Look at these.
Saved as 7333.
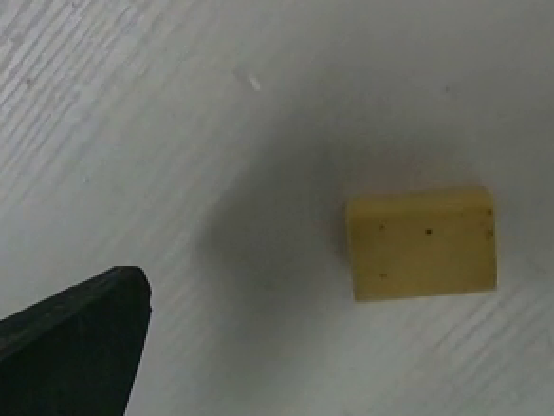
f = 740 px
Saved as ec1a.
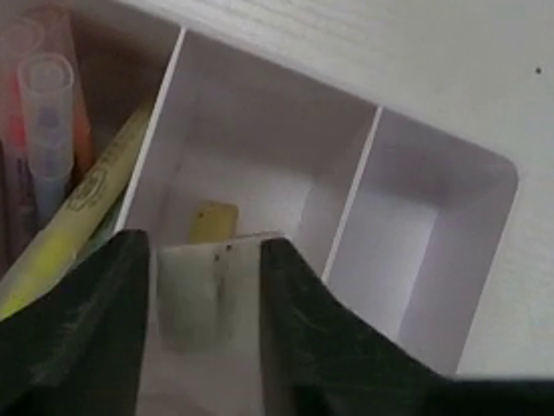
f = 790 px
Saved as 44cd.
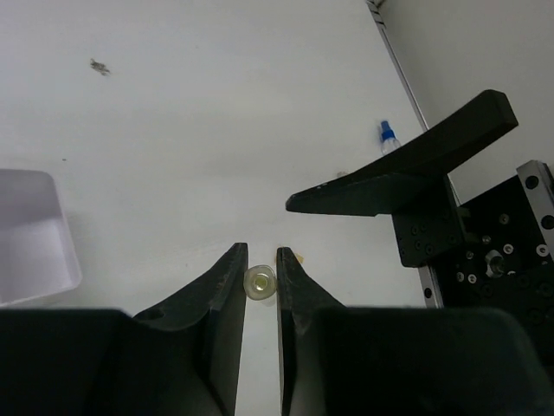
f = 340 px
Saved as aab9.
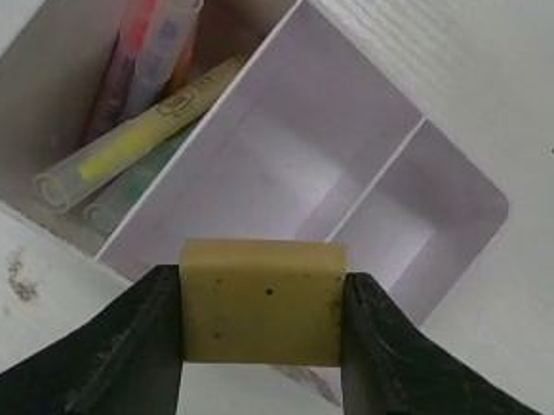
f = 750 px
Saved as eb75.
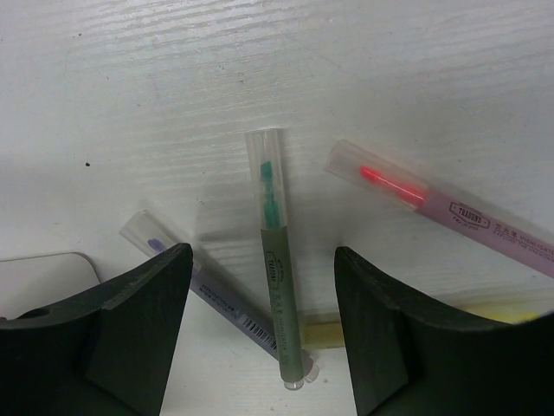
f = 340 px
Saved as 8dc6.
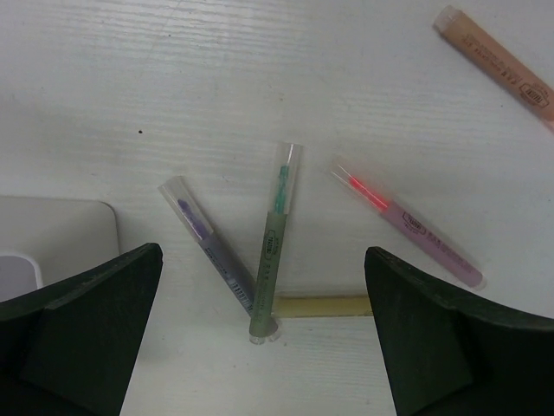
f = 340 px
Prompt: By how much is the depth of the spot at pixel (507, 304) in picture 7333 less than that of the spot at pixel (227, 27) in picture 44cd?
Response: 33.4 centimetres

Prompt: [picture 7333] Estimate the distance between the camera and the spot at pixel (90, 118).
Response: 16.7 centimetres

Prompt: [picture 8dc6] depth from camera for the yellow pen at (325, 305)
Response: 21.0 centimetres

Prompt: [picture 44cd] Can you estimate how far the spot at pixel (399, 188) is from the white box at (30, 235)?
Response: 30.0 centimetres

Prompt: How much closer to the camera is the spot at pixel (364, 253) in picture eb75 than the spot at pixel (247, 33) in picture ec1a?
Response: 13.4 centimetres

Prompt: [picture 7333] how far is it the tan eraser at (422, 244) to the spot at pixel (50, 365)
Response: 7.8 centimetres

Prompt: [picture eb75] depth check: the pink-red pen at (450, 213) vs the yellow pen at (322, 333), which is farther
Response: The yellow pen

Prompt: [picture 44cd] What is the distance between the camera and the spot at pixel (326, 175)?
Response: 51.5 centimetres

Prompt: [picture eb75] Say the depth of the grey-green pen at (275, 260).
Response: 14.3 centimetres

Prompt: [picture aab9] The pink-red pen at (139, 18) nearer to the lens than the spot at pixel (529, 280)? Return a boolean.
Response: True

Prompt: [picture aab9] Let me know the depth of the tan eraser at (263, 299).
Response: 14.0 centimetres

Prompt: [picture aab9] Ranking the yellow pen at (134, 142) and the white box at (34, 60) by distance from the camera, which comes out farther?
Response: The yellow pen

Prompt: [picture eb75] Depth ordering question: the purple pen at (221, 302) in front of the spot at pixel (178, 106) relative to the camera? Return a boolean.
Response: False

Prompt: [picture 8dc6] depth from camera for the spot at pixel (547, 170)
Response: 18.4 centimetres

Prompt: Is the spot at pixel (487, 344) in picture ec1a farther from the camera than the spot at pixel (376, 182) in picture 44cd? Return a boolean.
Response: True

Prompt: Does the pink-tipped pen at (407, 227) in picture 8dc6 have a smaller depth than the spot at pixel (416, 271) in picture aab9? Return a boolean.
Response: True

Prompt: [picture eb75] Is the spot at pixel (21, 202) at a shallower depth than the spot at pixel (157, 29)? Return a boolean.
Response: False

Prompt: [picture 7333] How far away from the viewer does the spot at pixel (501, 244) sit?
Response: 16.6 centimetres

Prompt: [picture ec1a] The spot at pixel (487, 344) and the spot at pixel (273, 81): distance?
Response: 14.5 centimetres

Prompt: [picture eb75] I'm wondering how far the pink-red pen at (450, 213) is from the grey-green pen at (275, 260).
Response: 7.2 centimetres

